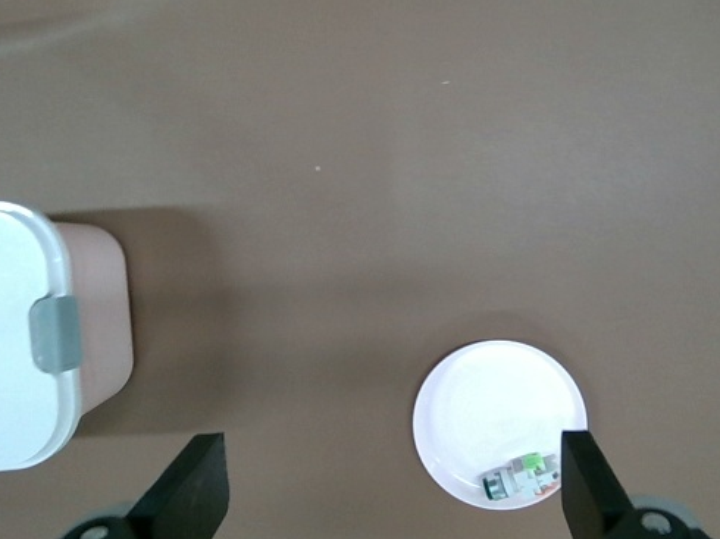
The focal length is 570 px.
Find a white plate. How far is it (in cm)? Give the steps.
Location: (476, 413)
Opposite edges: (461, 499), (531, 347)
Size in the image = √((531 − 461)² + (499 − 347)²) = 167 px
Real size ≈ 18.2 cm
Depth = focal length × real size ÷ size in the image = 570 × 18.2 ÷ 167 = 62.1 cm
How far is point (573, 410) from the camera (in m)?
0.607
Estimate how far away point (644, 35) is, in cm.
59.9
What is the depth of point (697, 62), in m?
0.597
